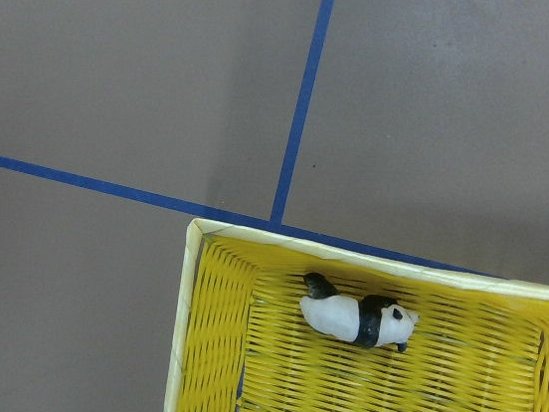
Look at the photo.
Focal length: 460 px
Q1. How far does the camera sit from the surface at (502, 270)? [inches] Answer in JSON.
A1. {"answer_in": 13.7}

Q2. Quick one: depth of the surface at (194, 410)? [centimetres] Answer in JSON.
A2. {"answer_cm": 34.5}

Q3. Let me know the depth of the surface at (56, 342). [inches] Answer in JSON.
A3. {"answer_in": 16.5}

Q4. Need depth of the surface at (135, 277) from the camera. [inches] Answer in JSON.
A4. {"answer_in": 15.9}

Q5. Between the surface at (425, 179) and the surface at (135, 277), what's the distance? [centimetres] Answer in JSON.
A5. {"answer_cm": 25.8}

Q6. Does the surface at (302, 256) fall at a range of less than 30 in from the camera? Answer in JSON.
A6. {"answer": true}

